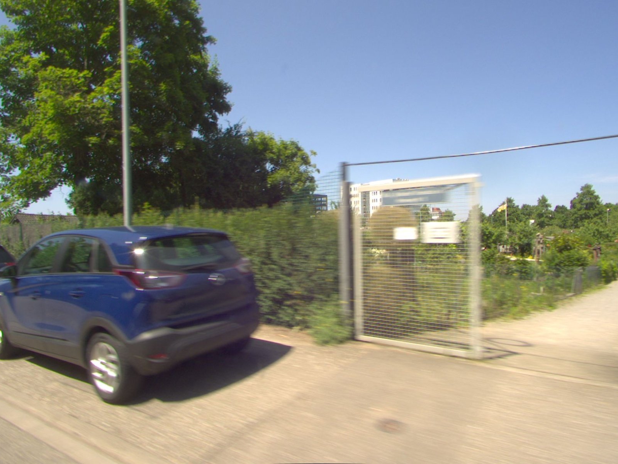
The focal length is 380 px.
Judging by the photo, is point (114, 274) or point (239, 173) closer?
point (114, 274)

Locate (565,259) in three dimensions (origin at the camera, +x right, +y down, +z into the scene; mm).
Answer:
(15878, 1647, 23035)

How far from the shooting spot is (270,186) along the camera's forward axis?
1883 centimetres

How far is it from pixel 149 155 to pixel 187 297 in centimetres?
1718

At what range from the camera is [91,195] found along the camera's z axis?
14610mm

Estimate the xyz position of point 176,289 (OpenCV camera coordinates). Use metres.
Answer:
(-1.20, 0.50, 3.48)

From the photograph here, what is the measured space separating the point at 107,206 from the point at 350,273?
1242cm

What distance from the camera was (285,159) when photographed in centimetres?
2207

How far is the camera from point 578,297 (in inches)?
598

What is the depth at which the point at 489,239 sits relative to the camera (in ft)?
112

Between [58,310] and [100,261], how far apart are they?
65 centimetres

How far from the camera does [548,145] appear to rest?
3772 mm

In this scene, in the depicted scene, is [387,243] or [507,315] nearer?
[387,243]

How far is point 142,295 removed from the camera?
329 centimetres

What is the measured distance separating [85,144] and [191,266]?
13.2m

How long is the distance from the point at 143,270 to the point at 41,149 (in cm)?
1627

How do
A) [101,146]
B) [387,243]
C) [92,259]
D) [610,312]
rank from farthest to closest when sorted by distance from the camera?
[101,146] → [610,312] → [387,243] → [92,259]

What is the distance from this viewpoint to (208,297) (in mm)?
3621

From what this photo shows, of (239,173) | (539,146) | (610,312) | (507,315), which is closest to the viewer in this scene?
(539,146)

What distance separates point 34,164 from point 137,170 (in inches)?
151

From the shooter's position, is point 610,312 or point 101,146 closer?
point 610,312

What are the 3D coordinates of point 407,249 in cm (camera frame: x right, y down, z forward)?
(176, 29, 674)

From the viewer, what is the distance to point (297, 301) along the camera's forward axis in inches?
221
